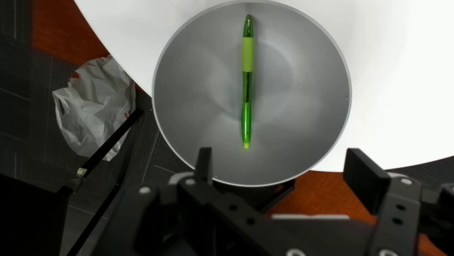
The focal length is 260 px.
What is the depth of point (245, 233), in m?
0.079
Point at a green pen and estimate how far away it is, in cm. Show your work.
Pixel: (248, 30)
Endpoints: (246, 148), (248, 15)
Apparent size = sqrt((248 - 246)^2 + (148 - 15)^2) = 133 px
Real size ≈ 12.9 cm
Depth = focal length * real size / apparent size = 260 * 12.9 / 133 = 25.2 cm
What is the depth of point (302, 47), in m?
0.241
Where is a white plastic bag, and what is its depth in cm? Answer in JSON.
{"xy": [95, 103], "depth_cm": 87.6}
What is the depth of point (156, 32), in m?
0.261
